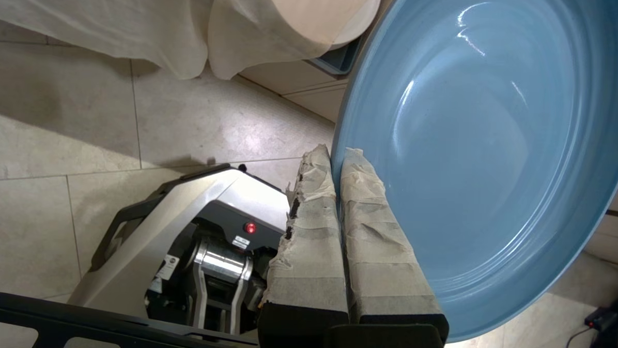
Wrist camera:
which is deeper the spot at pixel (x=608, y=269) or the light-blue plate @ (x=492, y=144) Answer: the spot at pixel (x=608, y=269)
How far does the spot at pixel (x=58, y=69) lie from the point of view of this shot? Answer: 84.3 centimeters
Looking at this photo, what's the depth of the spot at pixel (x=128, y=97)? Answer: 92.1 centimeters
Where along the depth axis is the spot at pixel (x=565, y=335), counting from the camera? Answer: 218.8 centimeters
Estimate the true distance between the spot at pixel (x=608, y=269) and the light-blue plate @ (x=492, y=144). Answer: 303.1 centimeters
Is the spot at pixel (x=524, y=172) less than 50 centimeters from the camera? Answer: yes
